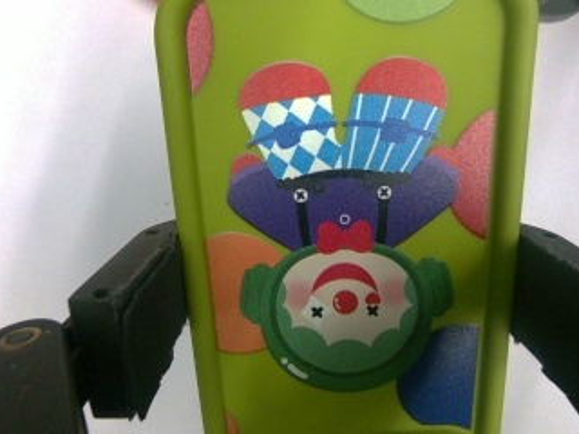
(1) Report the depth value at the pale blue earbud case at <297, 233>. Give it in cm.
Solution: I can't see the pale blue earbud case here.
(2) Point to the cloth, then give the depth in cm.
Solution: I can't see the cloth here.
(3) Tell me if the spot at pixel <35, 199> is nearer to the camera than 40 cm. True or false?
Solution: True.
